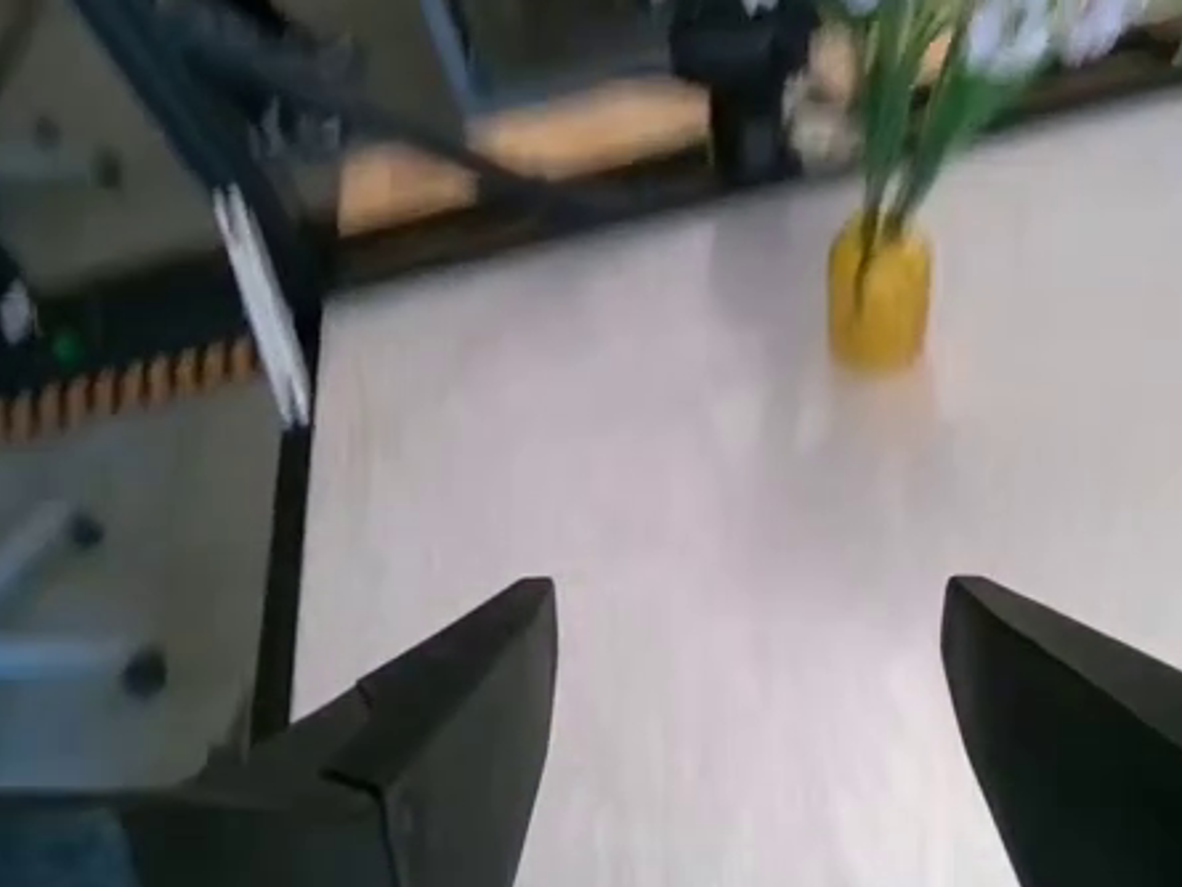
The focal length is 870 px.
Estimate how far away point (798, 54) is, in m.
0.59
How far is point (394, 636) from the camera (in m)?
0.50
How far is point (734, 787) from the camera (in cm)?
42.2
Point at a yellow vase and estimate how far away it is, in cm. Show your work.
Location: (877, 301)
Edge pixels: (830, 293), (928, 293)
Size in pixels = 928 - 830 = 98 px
Physical size ≈ 5.7 cm
Distance from the camera = focal length × physical size / size in pixels = 870 × 5.7 / 98 = 50.6 cm
